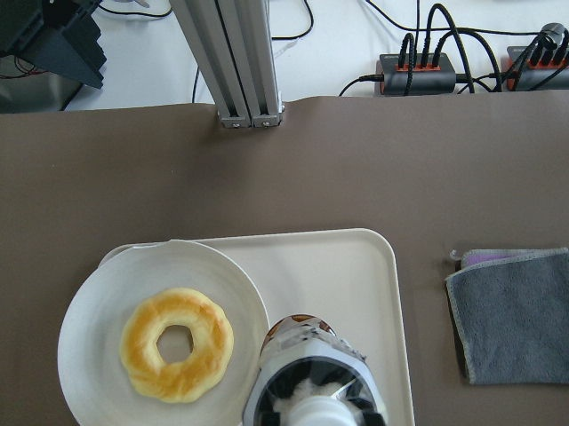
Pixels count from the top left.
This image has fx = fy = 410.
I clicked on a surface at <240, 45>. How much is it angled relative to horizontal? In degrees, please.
88

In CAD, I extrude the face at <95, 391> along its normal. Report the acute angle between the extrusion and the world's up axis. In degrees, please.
47

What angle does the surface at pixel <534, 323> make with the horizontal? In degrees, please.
2

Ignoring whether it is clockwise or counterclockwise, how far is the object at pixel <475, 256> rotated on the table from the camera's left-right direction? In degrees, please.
11

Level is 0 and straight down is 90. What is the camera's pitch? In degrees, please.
78

